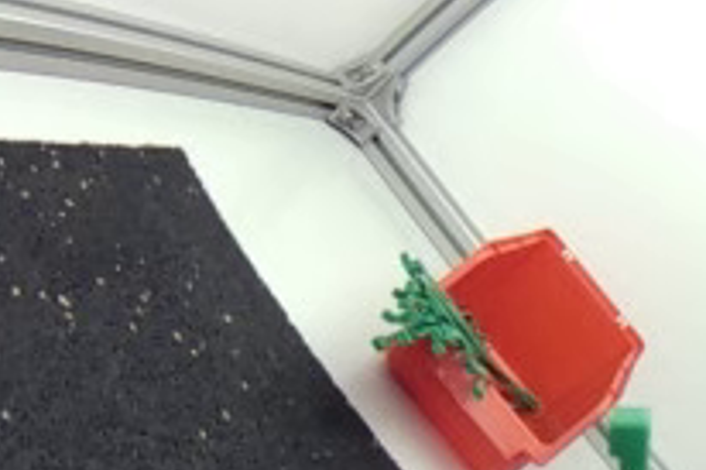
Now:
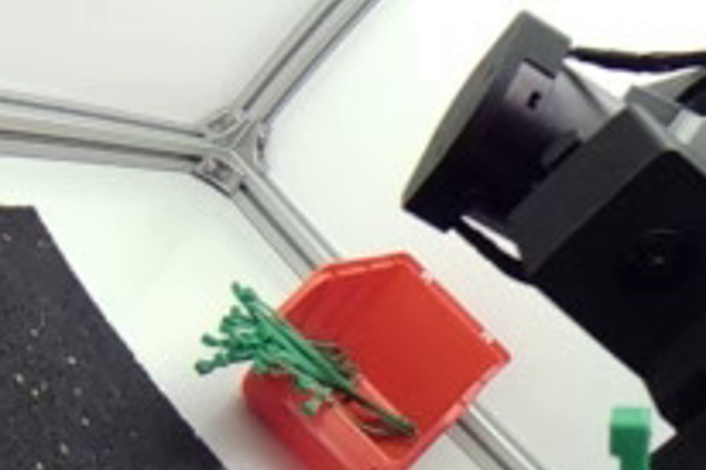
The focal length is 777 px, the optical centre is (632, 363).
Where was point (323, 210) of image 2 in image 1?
[455, 171]
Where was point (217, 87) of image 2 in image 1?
[358, 35]
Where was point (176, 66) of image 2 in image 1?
[323, 13]
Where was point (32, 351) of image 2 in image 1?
[188, 306]
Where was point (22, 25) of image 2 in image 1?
out of view
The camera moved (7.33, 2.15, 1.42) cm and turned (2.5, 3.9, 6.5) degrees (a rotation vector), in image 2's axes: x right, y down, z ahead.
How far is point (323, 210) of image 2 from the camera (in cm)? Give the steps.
Same point in image 1: (455, 171)
Lens distortion: too large to triangulate
Depth ≈ 81.4 cm
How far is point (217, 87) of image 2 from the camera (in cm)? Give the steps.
Same point in image 1: (358, 35)
Lens distortion: too large to triangulate
Depth ≈ 72.5 cm
